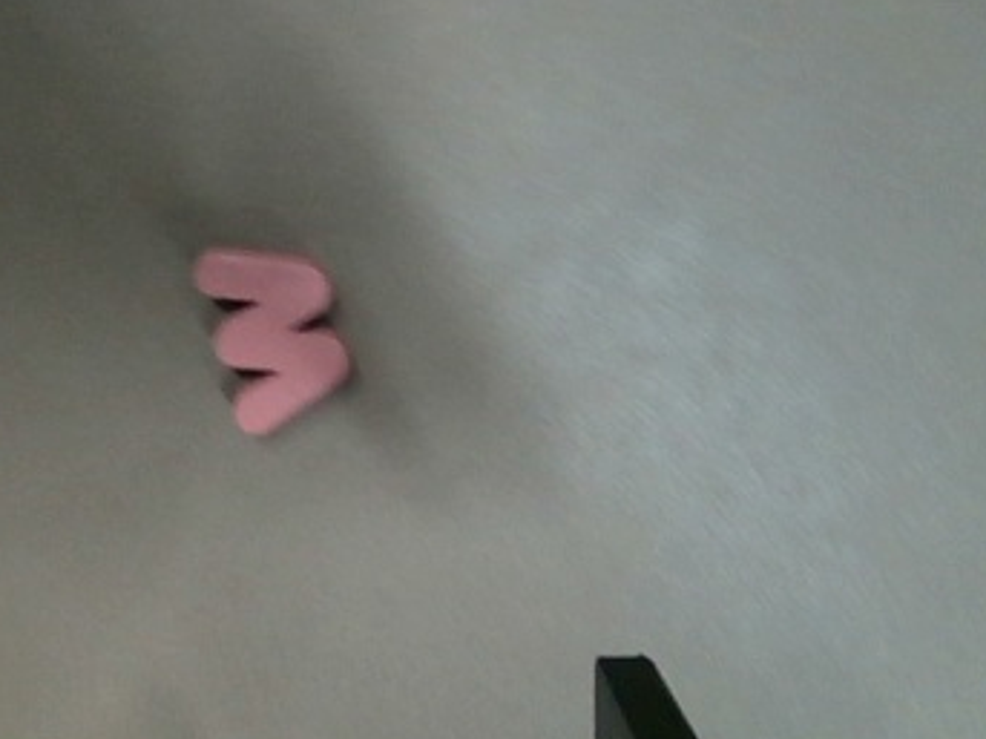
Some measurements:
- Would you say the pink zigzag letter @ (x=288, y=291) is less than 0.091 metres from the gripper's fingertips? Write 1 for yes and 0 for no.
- 1
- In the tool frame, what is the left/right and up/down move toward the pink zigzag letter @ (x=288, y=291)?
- 0.001 metres right, then 0.050 metres up
